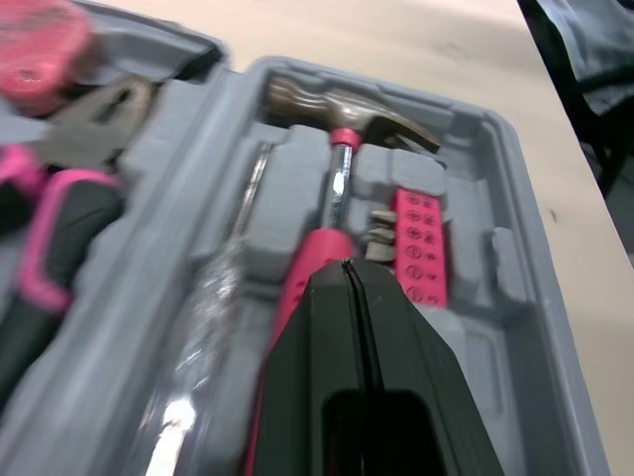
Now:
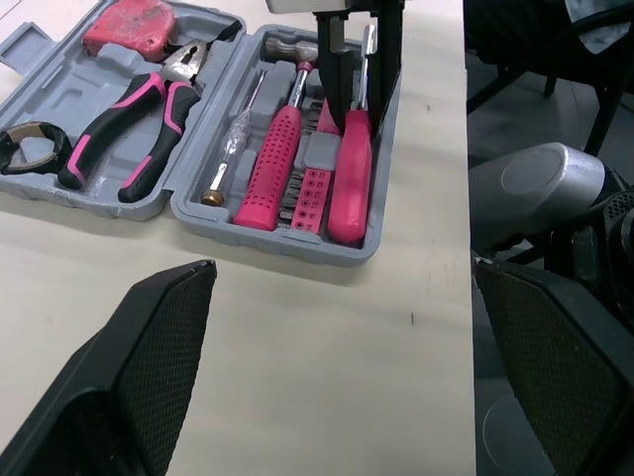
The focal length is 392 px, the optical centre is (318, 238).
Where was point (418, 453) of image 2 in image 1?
out of view
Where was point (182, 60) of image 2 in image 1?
[95, 117]
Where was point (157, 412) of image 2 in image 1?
on the gripper
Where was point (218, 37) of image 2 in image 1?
[175, 73]
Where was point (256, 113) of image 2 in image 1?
[256, 249]
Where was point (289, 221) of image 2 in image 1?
out of view
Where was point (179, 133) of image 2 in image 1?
[58, 313]
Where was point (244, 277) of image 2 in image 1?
out of view
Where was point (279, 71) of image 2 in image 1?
[299, 148]
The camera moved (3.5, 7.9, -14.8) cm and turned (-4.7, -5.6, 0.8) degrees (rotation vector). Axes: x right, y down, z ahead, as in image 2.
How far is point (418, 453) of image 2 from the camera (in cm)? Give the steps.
In image 1: out of view, so can't triangulate
Depth by eye ≈ 18.2 cm
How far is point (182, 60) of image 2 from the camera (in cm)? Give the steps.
In image 1: (95, 117)
Lens distortion: small
Corrected for the turn = (95, 117) rotated by (4.7, 5.6, -0.8) degrees = (136, 91)
Shift in x = 136 - 182 = -46 px
Pixels from centre = 136 - 318 = -182 px
Depth = (focal length · move right - pixels from centre · move ahead) / shift = (392 · 3.5 - (-182) · (-14.8)) / (-46) = (1372 - 2693.6) / (-46) = -1321.6 / (-46) = 28.7 cm
